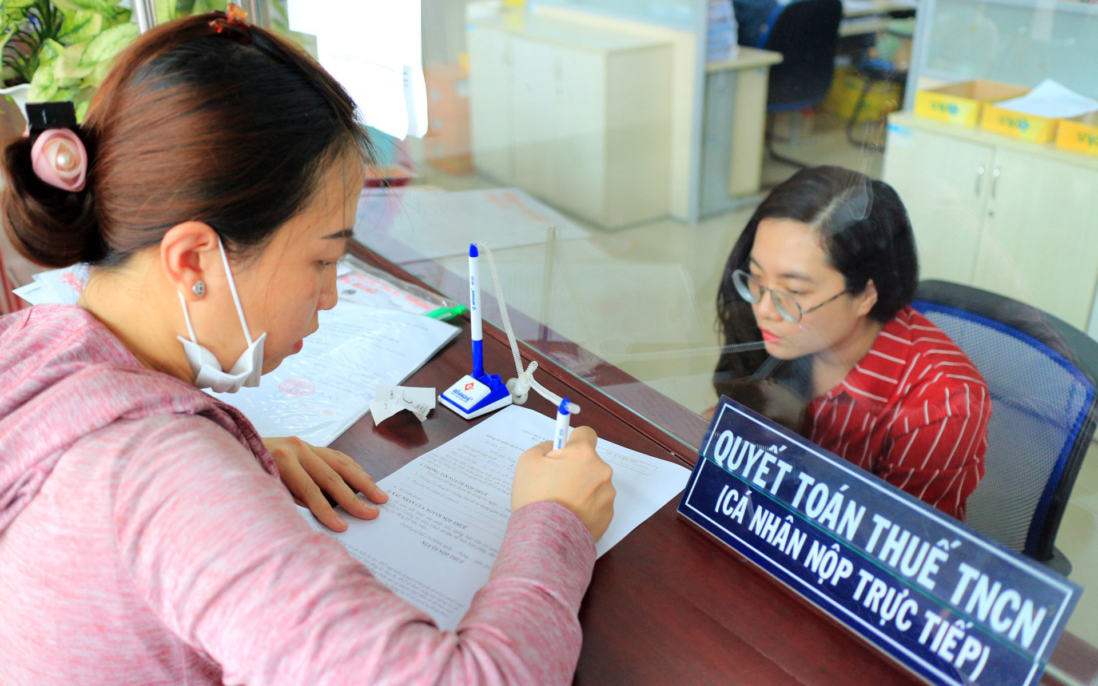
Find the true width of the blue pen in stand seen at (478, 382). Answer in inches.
About 2.1 in.
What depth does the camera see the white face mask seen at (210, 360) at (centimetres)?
About 69.5 cm.
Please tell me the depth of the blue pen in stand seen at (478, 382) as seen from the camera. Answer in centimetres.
About 91.4 cm.
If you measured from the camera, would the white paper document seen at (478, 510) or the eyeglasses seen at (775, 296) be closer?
The white paper document.
